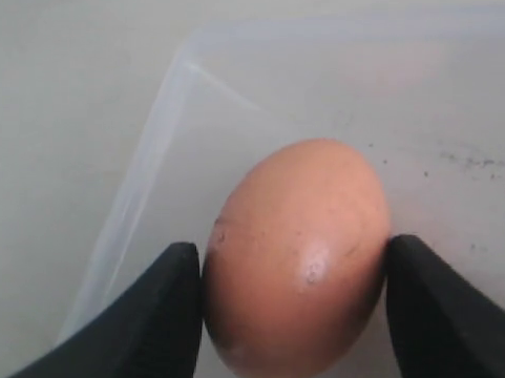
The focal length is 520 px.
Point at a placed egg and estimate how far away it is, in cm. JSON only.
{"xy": [293, 265], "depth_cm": 9.7}
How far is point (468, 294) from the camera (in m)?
0.089
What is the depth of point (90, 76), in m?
0.281
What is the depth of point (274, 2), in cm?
20.9
